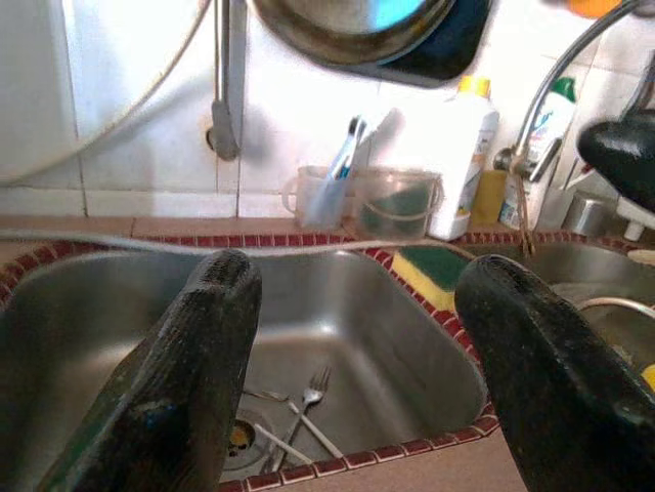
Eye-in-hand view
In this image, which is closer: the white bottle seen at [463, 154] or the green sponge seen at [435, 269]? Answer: green sponge
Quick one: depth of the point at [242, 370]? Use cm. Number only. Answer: 8.9
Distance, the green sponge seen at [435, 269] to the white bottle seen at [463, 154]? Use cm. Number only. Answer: 19.2
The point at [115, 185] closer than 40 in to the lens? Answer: Yep.
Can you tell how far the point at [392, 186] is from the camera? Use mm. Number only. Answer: 505
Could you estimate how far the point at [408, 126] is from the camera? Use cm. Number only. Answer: 60.9
